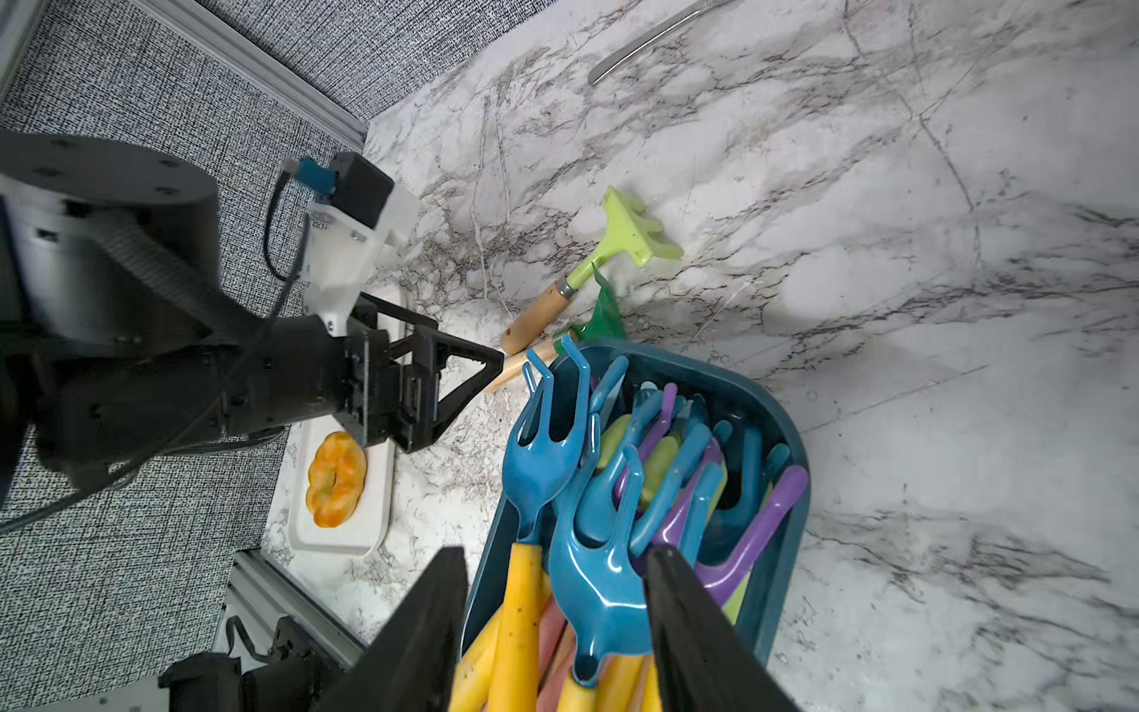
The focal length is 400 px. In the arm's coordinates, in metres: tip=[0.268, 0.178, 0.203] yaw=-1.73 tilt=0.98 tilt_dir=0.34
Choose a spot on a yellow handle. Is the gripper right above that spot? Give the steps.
Yellow handle: at (516, 656)
Going straight down, the gripper lands at: (720, 536)
Offset right in the image ≈ -0.093 m
Offset up in the image ≈ -0.053 m
Image right, in the arm's axes = (cos(yaw), sin(yaw)) = (cos(-1.73), sin(-1.73)) = (-0.159, -0.987)
Image up, in the arm's axes = (-sin(yaw), cos(yaw)) = (0.987, -0.159)
Move = offset right × image right + offset up × image up = -0.093 × (-0.159, -0.987) + (-0.053) × (0.987, -0.159) = (-0.038, 0.100) m
Target = tip + move = (0.268, 0.178) + (-0.038, 0.100) = (0.230, 0.278) m
Length of the move = √((-0.038)² + 0.100²) = 0.107 m
Lined up (within 0.02 m)? 0.107 ≥ 0.02, so no
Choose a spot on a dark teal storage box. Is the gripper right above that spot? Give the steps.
Dark teal storage box: at (741, 401)
Going straight down, the gripper lands at: (720, 536)
Offset right in the image ≈ 0.019 m
Offset up in the image ≈ 0.064 m
Image right, in the arm's axes = (cos(yaw), sin(yaw)) = (cos(-1.73), sin(-1.73)) = (-0.159, -0.987)
Image up, in the arm's axes = (-sin(yaw), cos(yaw)) = (0.987, -0.159)
Move = offset right × image right + offset up × image up = 0.019 × (-0.159, -0.987) + 0.064 × (0.987, -0.159) = (0.060, -0.029) m
Target = tip + move = (0.268, 0.178) + (0.060, -0.029) = (0.328, 0.149) m
Length of the move = √(0.060² + (-0.029)²) = 0.067 m
Lined up (within 0.02 m)? 0.067 ≥ 0.02, so no
